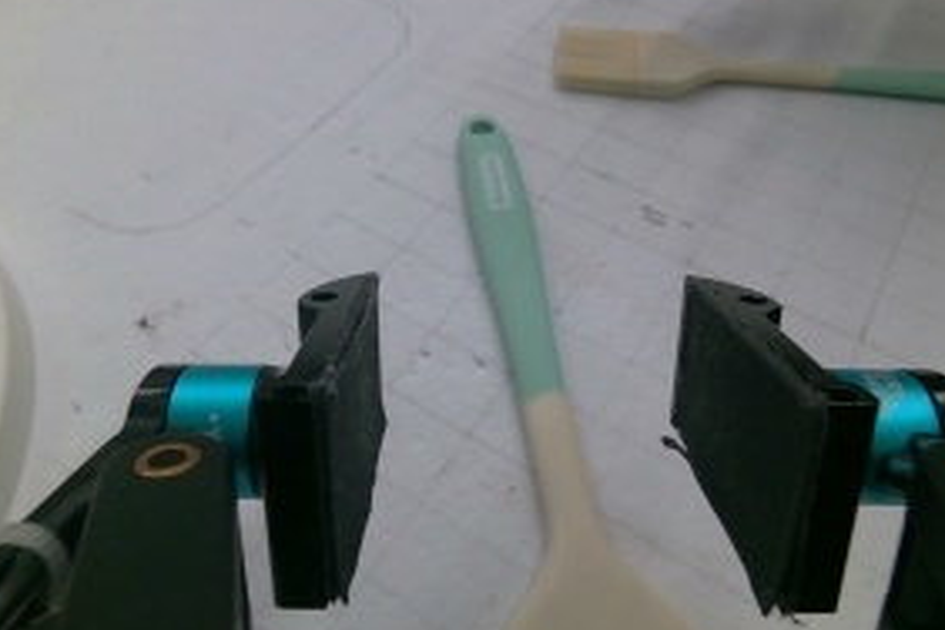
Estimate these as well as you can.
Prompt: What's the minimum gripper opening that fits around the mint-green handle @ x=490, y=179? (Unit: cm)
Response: 1.6 cm

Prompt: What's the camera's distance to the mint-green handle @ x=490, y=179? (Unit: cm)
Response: 21.9 cm

